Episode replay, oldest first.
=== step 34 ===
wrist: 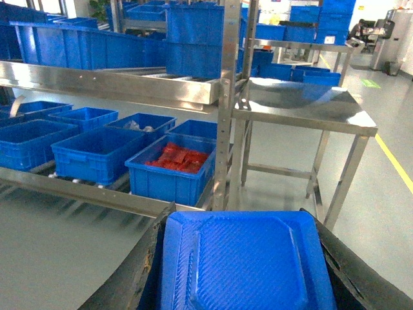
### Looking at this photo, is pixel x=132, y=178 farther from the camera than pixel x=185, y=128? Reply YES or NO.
NO.

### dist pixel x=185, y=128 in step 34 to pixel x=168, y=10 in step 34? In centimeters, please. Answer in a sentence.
My estimate is 84.7 cm.

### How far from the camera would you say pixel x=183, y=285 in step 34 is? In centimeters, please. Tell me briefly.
Around 6.5 cm.

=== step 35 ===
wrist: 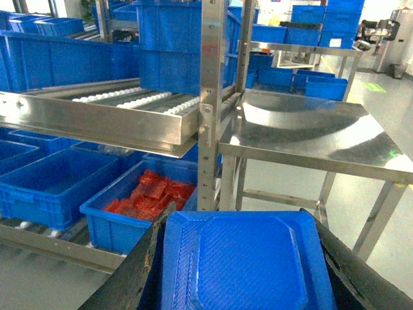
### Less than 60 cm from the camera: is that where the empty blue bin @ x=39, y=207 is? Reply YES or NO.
NO.

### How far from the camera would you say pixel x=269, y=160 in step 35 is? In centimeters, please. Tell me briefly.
Around 75.6 cm.

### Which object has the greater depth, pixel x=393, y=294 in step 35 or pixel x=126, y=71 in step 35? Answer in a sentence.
I'd go with pixel x=126, y=71 in step 35.

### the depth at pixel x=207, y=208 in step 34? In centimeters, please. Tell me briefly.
About 118.1 cm.

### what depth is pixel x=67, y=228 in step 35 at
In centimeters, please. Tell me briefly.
Depth: 102.5 cm.

